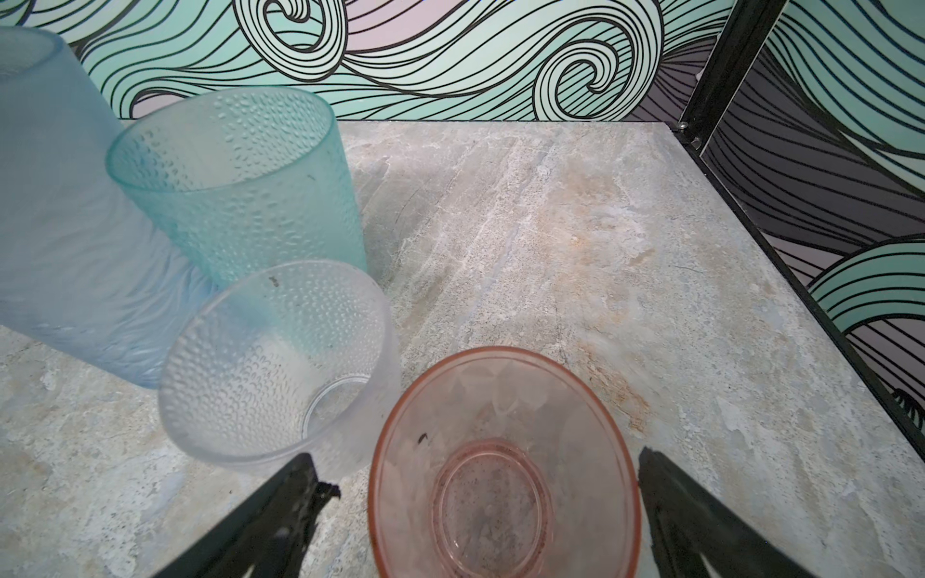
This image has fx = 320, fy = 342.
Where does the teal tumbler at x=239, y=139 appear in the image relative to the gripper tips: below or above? Above.
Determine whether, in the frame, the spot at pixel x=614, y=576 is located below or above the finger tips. Below.
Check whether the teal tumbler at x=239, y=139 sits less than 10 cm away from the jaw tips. Nope.
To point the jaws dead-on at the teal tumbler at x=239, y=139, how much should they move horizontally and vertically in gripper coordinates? Left by 11.8 cm, up by 7.7 cm.
